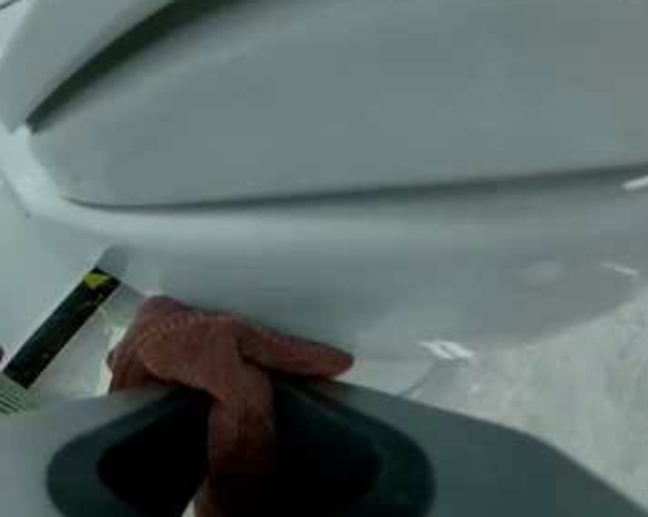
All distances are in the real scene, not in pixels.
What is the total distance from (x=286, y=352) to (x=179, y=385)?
0.127ft

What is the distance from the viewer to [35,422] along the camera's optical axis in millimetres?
40

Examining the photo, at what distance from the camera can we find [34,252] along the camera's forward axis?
0.416 m

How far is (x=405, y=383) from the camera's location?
0.390 metres

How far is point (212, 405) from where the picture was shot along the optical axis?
86mm

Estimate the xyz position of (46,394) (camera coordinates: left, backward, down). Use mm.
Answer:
(635, -423, 360)

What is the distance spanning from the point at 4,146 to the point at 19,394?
1.323 feet

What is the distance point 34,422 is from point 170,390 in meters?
0.042

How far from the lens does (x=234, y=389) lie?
0.288 feet

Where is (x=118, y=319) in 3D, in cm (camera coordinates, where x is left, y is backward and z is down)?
(49.4, -55.6, 16.4)

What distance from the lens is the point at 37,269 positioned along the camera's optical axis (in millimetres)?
431

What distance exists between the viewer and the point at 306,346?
0.100 metres

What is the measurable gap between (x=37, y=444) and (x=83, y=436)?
11mm

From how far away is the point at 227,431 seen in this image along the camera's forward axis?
0.087 metres

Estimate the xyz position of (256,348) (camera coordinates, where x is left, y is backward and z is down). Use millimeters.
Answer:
(23, -95, 32)

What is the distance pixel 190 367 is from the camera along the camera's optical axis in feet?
0.273
